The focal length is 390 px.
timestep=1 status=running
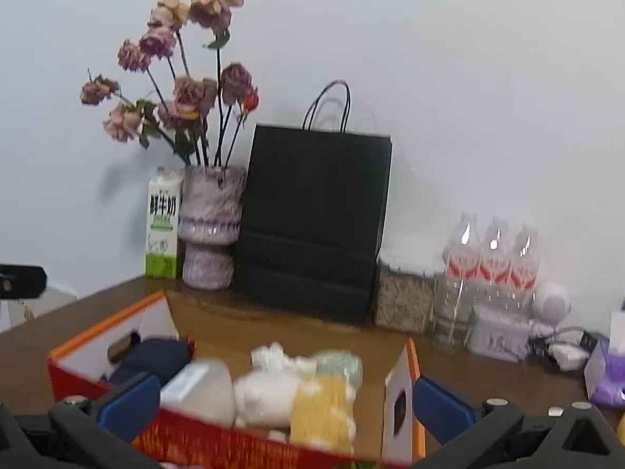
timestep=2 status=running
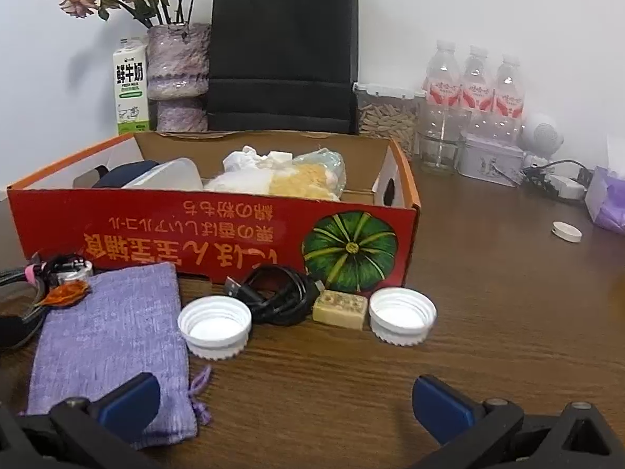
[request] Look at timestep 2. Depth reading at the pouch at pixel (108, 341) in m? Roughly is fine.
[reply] Depth: 0.21 m.
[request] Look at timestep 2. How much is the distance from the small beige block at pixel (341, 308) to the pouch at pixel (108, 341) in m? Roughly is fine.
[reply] Close to 0.14 m.
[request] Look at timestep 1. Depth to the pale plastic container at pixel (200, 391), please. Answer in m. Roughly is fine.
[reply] Its depth is about 0.31 m.
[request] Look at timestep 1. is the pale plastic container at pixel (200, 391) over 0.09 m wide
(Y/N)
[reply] N
